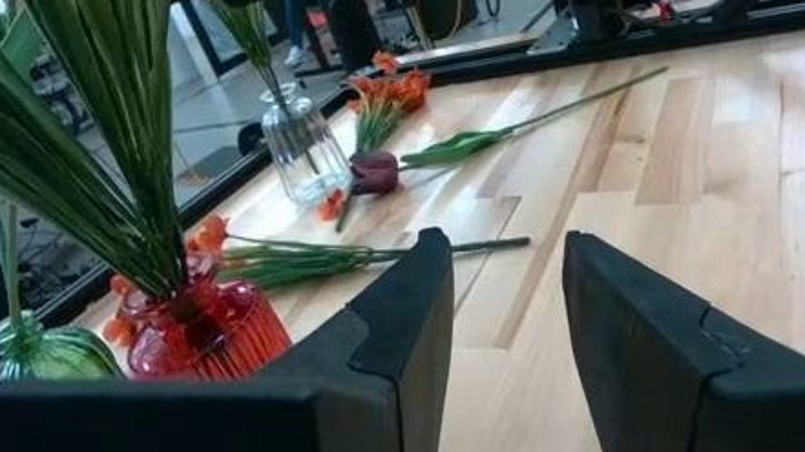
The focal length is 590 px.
Pushing the green vase at (62,354) over toward the red vase at (214,336): left or right, camera view? right
Stretching a string straight from the camera to each, which of the red vase at (214,336) or the green vase at (62,354) needs more string? the green vase
Spin the picture a full turn in its own plane. Which side of the red vase at (214,336) is the green vase at (62,354) on then, left or right? left
Which would a tape measure from the camera show a smaller reading for, the red vase at (214,336) or the green vase at (62,354)? the red vase
